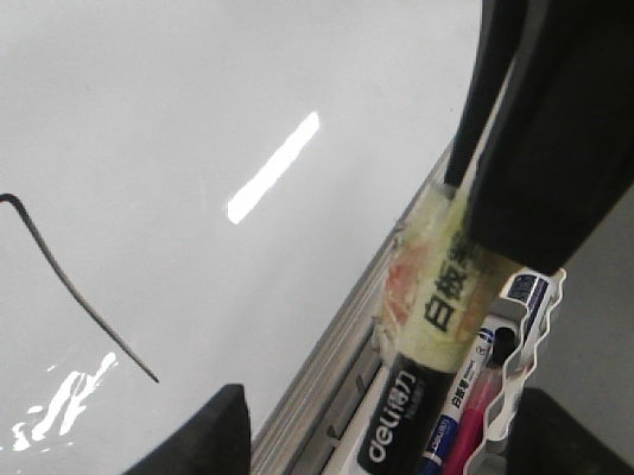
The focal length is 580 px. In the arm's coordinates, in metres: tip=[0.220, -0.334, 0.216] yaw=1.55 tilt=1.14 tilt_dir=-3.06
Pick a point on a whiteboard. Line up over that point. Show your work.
Whiteboard: at (179, 107)
Spot straight below the gripper: (378, 427)
Offset right in the picture ≈ -0.087 m
Offset up in the picture ≈ 0.160 m
Picture right, in the arm's axes = (cos(yaw), sin(yaw)) = (cos(1.55), sin(1.55)) = (0.021, 1.000)
Picture up, in the arm's axes = (-sin(yaw), cos(yaw)) = (-1.000, 0.021)
Move = offset right × picture right + offset up × picture up = -0.087 × (0.021, 1.000) + 0.160 × (-1.000, 0.021) = (-0.162, -0.084) m
New position = tip + move = (0.220, -0.334) + (-0.162, -0.084) = (0.058, -0.418) m
Length of the move = √((-0.162)² + (-0.084)²) = 0.182 m
Already lined up (within 0.02 m)? 0.182 ≥ 0.02, so no
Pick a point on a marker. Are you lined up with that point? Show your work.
Marker: at (399, 420)
Spot straight below the gripper: (378, 427)
Offset right in the picture ≈ 0.007 m
Offset up in the picture ≈ -0.008 m
Picture right, in the arm's axes = (cos(yaw), sin(yaw)) = (cos(1.55), sin(1.55)) = (0.021, 1.000)
Picture up, in the arm's axes = (-sin(yaw), cos(yaw)) = (-1.000, 0.021)
Move = offset right × picture right + offset up × picture up = 0.007 × (0.021, 1.000) + (-0.008) × (-1.000, 0.021) = (0.008, 0.007) m
New position = tip + move = (0.220, -0.334) + (0.008, 0.007) = (0.228, -0.327) m
Length of the move = √(0.008² + 0.007²) = 0.011 m
Lined up (within 0.02 m)? 0.011 < 0.02, so yes
